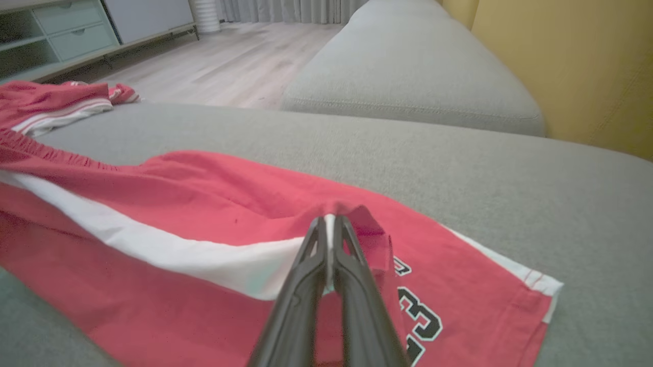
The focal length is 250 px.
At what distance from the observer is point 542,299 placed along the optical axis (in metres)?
0.145

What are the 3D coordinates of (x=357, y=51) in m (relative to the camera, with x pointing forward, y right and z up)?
(0.654, 0.080, 0.400)

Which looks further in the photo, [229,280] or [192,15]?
[192,15]

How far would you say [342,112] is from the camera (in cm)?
50.6

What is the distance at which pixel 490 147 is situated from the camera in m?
0.293

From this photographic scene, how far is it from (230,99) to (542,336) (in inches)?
61.12

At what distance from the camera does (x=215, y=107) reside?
1.293ft

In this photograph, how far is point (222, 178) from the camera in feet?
0.664

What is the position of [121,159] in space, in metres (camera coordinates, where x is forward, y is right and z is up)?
(0.273, -0.228, 0.049)

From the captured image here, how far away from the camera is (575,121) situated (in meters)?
0.441

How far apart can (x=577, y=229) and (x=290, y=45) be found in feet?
8.627

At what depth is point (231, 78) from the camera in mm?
1642

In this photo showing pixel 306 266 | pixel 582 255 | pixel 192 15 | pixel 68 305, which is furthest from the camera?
pixel 192 15

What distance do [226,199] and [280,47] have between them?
8.273 feet

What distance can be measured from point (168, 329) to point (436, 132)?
1.112 feet

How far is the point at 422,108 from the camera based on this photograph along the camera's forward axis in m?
0.476

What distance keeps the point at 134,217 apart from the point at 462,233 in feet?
0.757

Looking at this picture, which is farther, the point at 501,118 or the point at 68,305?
the point at 501,118

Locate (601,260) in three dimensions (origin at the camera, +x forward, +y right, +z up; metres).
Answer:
(0.176, 0.203, -0.042)

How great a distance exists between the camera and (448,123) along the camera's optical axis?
0.473 metres

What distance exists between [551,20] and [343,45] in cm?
50.0

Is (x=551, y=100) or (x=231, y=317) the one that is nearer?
(x=231, y=317)

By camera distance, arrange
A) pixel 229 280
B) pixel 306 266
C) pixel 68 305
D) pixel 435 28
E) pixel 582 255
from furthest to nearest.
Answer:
pixel 435 28 > pixel 582 255 > pixel 68 305 > pixel 229 280 > pixel 306 266
